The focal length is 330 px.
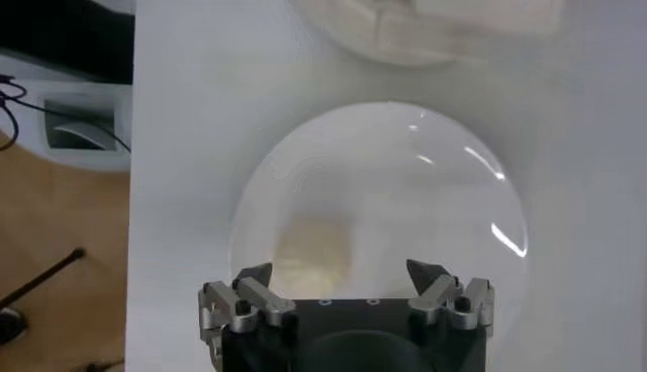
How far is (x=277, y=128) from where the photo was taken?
0.356m

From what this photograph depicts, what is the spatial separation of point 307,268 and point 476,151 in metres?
0.216

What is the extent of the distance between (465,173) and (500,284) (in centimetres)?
12.8

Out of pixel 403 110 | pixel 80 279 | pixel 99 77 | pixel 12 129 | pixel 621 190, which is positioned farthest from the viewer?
pixel 80 279

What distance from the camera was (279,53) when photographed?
35.5 cm

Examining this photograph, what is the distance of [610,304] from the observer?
0.378m

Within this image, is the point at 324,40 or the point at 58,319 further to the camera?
the point at 58,319

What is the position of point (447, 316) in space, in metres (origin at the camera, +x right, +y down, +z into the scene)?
(0.055, 0.057, 0.151)

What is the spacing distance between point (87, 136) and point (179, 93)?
64.0 cm

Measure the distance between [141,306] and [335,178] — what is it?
24.6 cm

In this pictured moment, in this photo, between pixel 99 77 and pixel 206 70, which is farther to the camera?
pixel 99 77

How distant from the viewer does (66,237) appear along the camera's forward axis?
1037 mm

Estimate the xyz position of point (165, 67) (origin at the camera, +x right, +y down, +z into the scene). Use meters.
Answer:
(-0.170, -0.132, 0.349)

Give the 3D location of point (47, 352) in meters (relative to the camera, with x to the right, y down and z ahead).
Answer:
(-0.886, 0.507, 1.047)

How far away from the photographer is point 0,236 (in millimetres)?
1029

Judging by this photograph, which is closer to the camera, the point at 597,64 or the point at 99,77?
the point at 597,64

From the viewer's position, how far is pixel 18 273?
103.4 centimetres

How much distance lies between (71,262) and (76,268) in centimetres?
2.4

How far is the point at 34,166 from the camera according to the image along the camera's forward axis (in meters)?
1.027

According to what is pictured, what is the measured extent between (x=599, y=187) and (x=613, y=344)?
18.1cm

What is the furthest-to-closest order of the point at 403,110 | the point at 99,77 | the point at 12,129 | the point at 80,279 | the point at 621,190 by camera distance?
1. the point at 80,279
2. the point at 12,129
3. the point at 99,77
4. the point at 621,190
5. the point at 403,110

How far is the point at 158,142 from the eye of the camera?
1.145 feet

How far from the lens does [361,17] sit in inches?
14.07
